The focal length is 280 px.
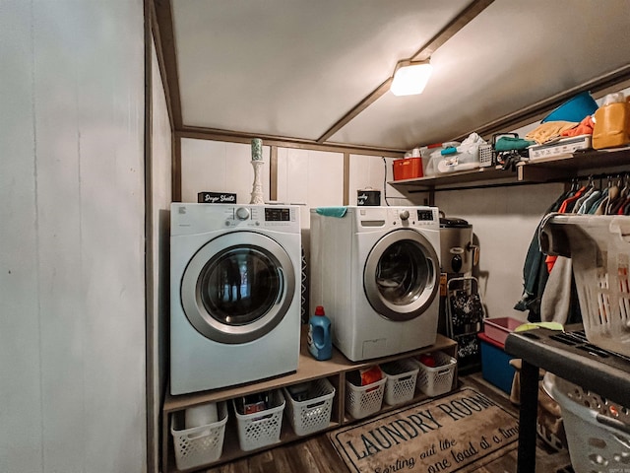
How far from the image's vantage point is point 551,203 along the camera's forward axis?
1.95m

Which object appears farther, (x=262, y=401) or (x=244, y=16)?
(x=262, y=401)

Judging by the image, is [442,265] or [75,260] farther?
[442,265]

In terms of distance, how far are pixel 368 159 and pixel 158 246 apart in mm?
2153

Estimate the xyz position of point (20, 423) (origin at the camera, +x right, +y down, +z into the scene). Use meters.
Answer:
(-0.29, 0.19, 0.28)

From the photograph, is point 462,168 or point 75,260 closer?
point 75,260

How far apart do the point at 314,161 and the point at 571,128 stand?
1.77 metres

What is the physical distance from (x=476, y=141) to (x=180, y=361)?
7.64ft

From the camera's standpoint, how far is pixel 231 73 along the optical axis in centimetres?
148

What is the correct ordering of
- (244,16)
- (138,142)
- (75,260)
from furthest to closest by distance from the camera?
(244,16) > (138,142) > (75,260)

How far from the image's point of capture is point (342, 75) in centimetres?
152

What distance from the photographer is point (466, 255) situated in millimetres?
2250

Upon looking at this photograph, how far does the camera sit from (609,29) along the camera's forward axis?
1.20 meters

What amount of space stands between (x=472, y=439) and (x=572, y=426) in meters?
1.13

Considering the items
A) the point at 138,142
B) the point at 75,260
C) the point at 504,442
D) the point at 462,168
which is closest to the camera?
the point at 75,260

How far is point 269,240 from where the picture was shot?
4.87 ft

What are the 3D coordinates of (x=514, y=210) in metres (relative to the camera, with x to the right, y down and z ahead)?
(1.56, -0.20, 2.21)

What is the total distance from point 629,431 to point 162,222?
5.44 ft

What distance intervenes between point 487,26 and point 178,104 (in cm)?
171

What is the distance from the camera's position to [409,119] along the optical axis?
216cm

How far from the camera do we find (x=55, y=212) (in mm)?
363

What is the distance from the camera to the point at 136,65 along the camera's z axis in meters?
0.80

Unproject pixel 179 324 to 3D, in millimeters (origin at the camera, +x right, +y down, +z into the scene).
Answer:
(-650, 423, 1353)
